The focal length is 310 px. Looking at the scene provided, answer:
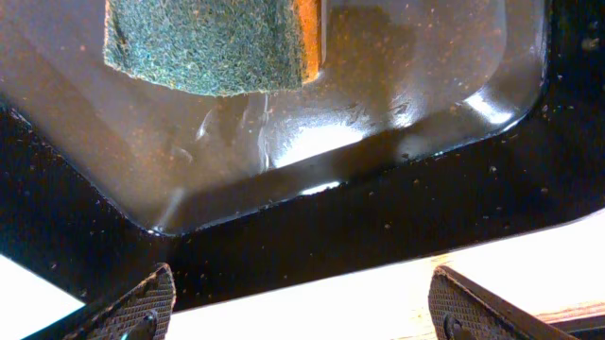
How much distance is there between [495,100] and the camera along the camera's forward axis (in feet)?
0.351

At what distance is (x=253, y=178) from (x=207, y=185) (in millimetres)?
21

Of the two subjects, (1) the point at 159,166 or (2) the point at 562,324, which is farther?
(2) the point at 562,324

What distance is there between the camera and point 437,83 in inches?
4.09

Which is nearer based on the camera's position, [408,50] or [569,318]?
[408,50]

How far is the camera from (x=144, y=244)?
158mm

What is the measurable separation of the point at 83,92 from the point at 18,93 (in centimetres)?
2.4

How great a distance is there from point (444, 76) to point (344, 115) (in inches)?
1.40

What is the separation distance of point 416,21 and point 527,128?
6.1 centimetres

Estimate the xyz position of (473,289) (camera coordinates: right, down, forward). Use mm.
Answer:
(42, 29, 74)

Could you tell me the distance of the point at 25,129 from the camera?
11.9 cm

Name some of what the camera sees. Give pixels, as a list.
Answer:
- black tray (283, 235)

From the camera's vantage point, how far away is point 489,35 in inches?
3.67

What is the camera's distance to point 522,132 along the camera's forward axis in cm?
11.4

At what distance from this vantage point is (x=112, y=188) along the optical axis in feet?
0.451

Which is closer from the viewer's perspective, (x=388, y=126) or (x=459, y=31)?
(x=459, y=31)

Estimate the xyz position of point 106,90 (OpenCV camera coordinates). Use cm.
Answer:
(-6.9, -2.8, 10.9)

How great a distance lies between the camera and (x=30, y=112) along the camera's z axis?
115 mm
